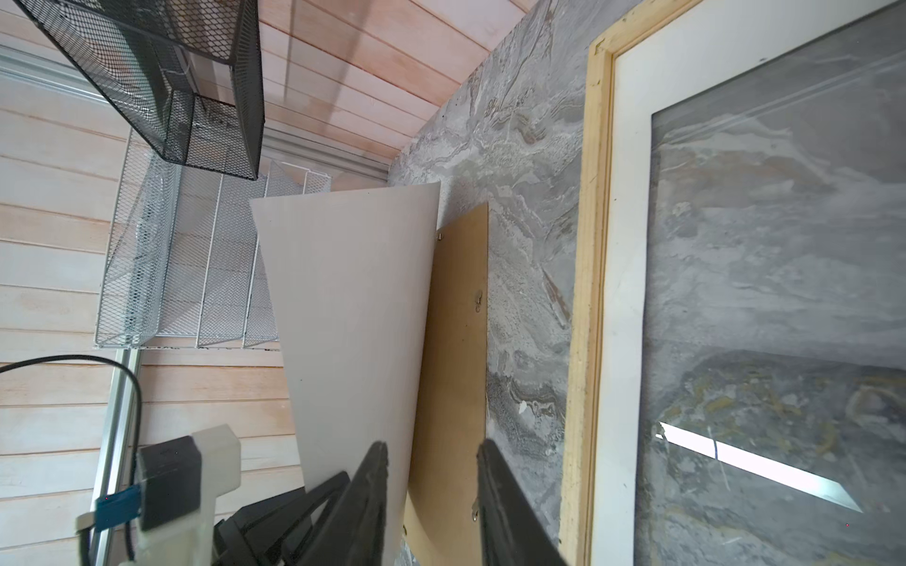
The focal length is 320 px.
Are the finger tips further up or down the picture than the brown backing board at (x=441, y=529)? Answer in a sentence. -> The finger tips are further up in the picture.
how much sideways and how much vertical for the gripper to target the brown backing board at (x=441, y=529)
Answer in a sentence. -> Go 1.5 cm right and 31.4 cm down.
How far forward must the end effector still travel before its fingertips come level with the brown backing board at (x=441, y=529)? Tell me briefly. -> About 13.9 cm.
